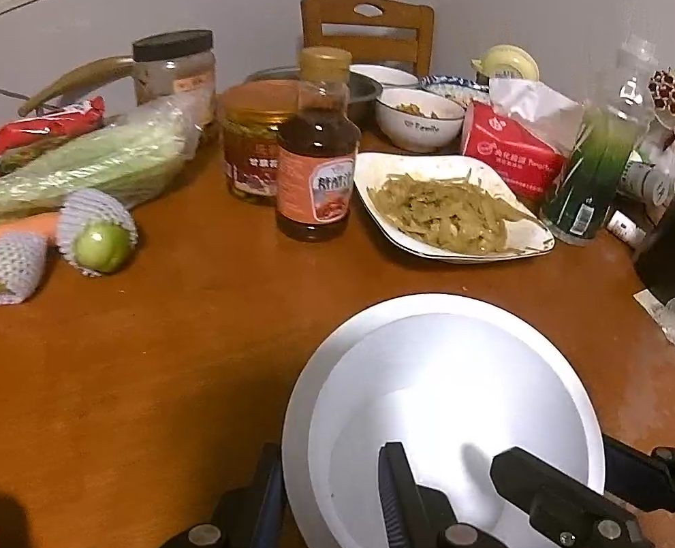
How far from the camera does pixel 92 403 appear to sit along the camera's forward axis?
8.48 inches

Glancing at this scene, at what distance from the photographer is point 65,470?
0.18 meters

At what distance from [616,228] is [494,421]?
0.40 m

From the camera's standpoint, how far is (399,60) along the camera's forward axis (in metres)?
1.17

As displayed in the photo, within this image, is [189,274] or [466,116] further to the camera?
[466,116]

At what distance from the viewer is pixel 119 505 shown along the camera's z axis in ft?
0.57

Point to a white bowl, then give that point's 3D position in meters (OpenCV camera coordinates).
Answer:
(419, 121), at (0.091, -0.176, 0.448)

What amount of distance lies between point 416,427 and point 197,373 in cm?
14.6

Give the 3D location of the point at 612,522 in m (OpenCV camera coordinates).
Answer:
(0.074, 0.062, 0.078)

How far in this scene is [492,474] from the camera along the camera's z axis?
0.12m

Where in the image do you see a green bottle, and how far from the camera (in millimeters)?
[598,165], 336 millimeters

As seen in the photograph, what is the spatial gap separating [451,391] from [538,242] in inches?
9.00

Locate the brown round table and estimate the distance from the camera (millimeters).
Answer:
[124, 363], 240 millimeters

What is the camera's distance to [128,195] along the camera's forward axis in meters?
0.34

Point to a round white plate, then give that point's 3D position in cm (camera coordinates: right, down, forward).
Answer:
(451, 410), at (4.6, 5.4, 15.7)

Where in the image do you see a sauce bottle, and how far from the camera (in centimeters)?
(317, 165), 29.4 centimeters

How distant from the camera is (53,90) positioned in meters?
0.90

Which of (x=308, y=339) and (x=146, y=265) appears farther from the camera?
(x=146, y=265)

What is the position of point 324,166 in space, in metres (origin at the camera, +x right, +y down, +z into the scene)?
(-0.009, -0.078, 0.295)

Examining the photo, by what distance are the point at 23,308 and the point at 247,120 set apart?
238 mm

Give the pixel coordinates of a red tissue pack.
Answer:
[520, 148]

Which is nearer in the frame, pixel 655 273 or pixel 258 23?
pixel 655 273

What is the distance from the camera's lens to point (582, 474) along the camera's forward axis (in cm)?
11.4
